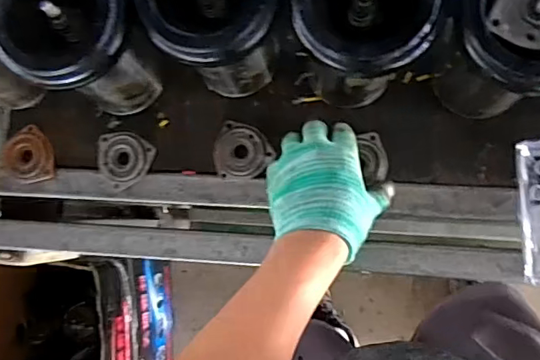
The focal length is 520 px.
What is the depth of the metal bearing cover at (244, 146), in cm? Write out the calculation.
Edges: (212, 152), (275, 152)
Physical size: about 7.2 cm
Size in pixels = 275 - 212 = 63 px
Depth = focal length * physical size / size in pixels = 520 * 7.2 / 63 = 59.4 cm
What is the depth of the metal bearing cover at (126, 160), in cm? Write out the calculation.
Edges: (96, 157), (155, 157)
Physical size: about 7.0 cm
Size in pixels = 155 - 96 = 59 px
Depth = focal length * physical size / size in pixels = 520 * 7.0 / 59 = 61.7 cm
